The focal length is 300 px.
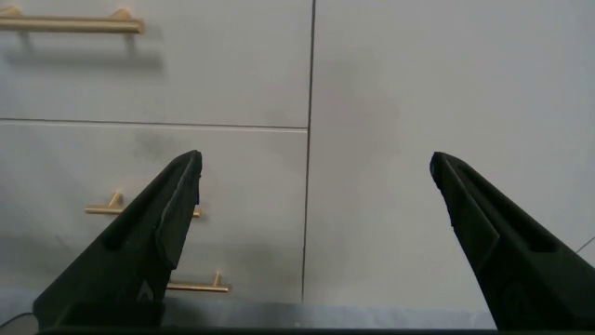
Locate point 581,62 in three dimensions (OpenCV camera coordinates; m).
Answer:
(0.271, -0.098, 0.285)

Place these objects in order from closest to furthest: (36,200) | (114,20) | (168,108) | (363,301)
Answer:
(114,20), (168,108), (36,200), (363,301)

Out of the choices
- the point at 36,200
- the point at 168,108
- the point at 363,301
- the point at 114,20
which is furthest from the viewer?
the point at 363,301

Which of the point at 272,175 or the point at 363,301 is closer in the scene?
the point at 272,175

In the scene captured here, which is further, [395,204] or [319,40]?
[395,204]

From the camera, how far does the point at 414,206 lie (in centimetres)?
44.7

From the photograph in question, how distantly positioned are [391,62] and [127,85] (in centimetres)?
26.2

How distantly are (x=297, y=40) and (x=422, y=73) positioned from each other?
12.7 cm

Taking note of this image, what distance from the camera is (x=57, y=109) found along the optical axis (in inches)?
12.84

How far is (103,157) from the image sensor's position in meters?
0.38

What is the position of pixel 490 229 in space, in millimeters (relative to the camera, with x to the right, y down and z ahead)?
(55, 18, 85)

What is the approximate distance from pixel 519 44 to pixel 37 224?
695 millimetres

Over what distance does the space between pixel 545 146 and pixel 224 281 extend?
582 mm

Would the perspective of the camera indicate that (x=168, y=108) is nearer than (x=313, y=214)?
Yes

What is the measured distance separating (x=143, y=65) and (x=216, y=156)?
12.9 cm

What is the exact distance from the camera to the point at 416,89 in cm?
30.9

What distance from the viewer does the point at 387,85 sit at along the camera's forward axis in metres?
0.31

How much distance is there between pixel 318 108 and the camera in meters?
0.33

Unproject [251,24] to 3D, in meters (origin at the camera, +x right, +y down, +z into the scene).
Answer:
(-0.038, -0.123, 0.264)

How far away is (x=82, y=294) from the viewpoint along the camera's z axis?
0.206 ft

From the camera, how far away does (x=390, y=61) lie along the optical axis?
0.29 meters

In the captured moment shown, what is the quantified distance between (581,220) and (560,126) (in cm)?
23.7

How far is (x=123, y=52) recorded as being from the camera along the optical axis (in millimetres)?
282
